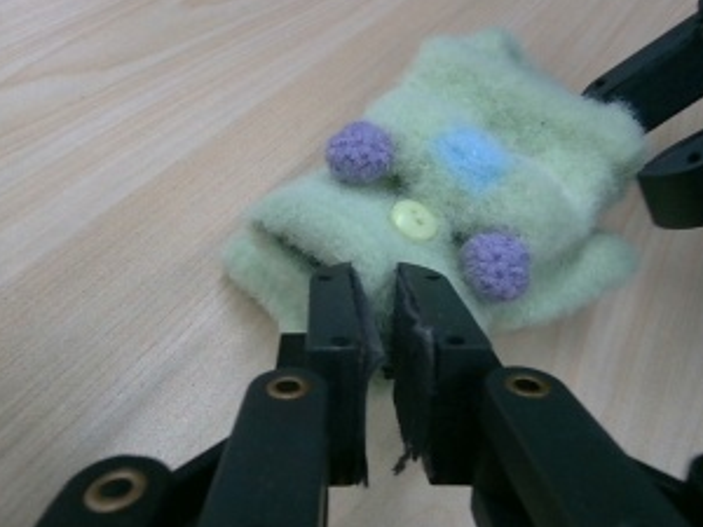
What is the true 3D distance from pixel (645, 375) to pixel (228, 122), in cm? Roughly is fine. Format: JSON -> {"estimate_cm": 16}
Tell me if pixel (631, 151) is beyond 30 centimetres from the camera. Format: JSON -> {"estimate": false}
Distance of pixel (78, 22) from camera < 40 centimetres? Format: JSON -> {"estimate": true}
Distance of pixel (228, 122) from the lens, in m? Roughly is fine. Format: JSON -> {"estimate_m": 0.18}
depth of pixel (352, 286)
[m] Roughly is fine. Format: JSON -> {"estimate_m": 0.09}
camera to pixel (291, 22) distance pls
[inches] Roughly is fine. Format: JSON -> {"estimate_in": 9}
